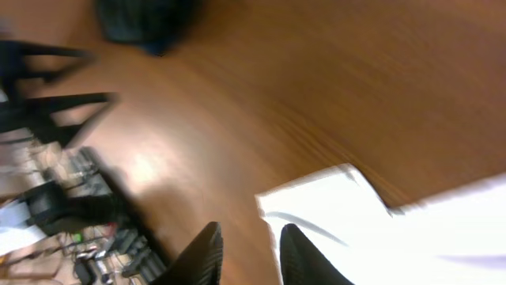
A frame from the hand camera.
[INFO] gap fingertips the white cloth at (436, 245): 337mm.
